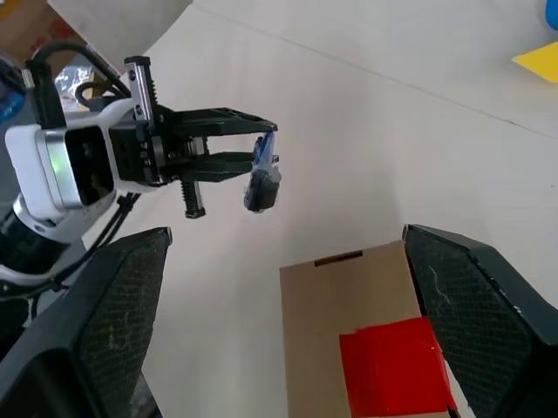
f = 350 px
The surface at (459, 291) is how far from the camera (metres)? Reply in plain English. From where the picture was taken, the surface at (459, 291) is about 0.074 metres away.
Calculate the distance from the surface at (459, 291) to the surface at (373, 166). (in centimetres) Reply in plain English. The real-world distance between the surface at (459, 291) and the surface at (373, 166) is approximately 25.4 centimetres.
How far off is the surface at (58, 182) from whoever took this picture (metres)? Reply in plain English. From the lens, the surface at (58, 182) is about 0.187 metres away.
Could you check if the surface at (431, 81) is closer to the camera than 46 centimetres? Yes
